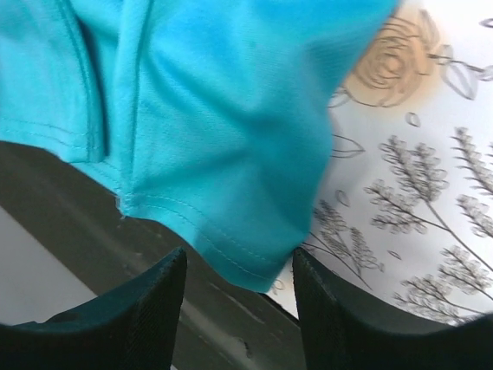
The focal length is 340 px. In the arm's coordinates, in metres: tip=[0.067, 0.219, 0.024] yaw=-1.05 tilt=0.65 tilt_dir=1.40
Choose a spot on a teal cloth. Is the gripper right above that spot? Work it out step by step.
Teal cloth: pixel (186, 103)
Spot straight below the gripper: (238, 255)
Offset right in the picture: about -0.019 m
Offset up in the picture: about 0.064 m
Picture right, in the arm's axes = (cos(yaw), sin(yaw)) = (cos(-1.05), sin(-1.05)) = (0.498, -0.867)
Picture up, in the arm's axes = (-sin(yaw), cos(yaw)) = (0.867, 0.498)
Move = offset right * picture right + offset up * picture up = -0.019 * (0.498, -0.867) + 0.064 * (0.867, 0.498) = (0.046, 0.048) m
New position = tip + move = (0.067, 0.219) + (0.046, 0.048) = (0.113, 0.267) m
Length of the move = sqrt(0.046^2 + 0.048^2) = 0.066 m
Lined up (within 0.02 m)? 0.066 >= 0.02, so no
